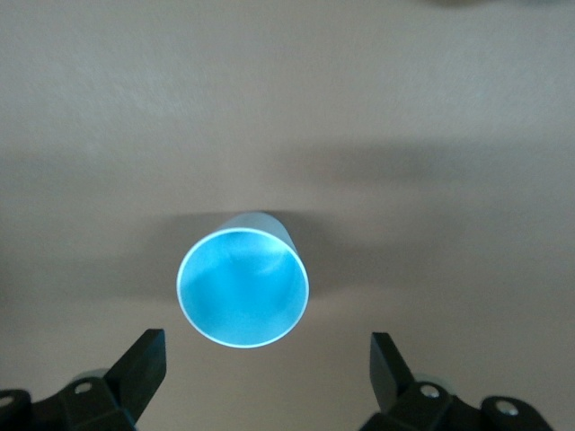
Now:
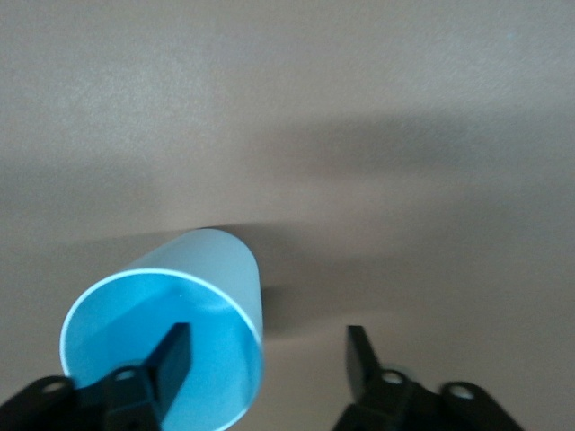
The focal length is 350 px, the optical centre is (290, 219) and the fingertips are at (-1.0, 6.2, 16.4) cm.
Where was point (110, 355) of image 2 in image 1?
[202, 297]
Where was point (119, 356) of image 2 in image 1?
[206, 298]
